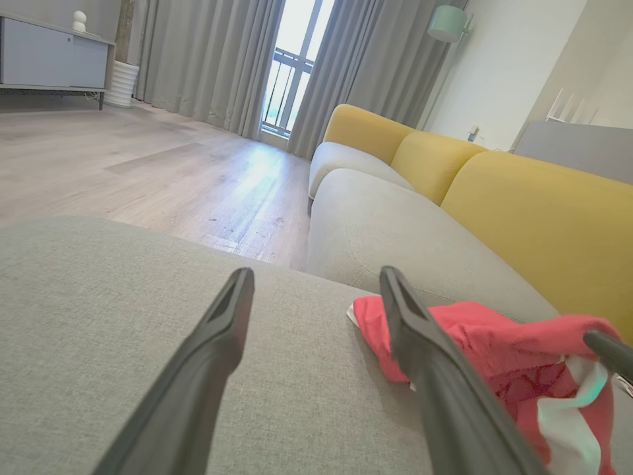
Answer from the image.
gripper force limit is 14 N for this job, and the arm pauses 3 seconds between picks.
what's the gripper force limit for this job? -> 14 N
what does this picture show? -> it's a living room seen past two dark gripper fingers, with a grey and yellow sofa, a crumpled red and white cloth on it, and grey curtains by a window.
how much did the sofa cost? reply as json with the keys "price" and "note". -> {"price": null, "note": "can't tell the price from a photo"}
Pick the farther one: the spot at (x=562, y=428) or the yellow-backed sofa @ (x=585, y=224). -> The yellow-backed sofa @ (x=585, y=224)
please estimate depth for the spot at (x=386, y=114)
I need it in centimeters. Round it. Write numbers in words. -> Three hundred forty-six centimetres
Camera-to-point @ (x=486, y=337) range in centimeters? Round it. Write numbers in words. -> Twenty-two centimetres
